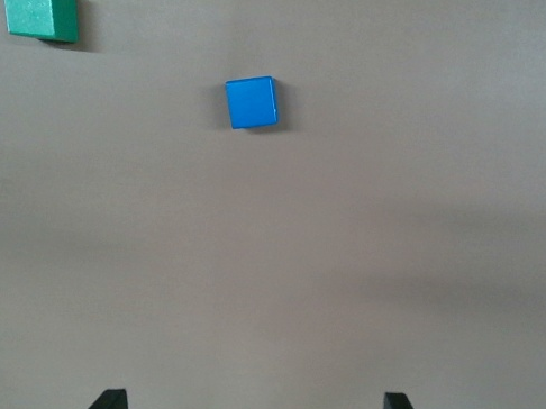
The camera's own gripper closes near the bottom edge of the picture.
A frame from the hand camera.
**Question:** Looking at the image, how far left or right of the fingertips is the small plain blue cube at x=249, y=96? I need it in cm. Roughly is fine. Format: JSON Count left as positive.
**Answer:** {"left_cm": 3}

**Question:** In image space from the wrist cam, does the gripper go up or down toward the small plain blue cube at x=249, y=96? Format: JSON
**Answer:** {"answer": "up"}

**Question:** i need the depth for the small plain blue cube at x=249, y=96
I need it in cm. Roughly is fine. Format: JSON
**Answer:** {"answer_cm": 46}

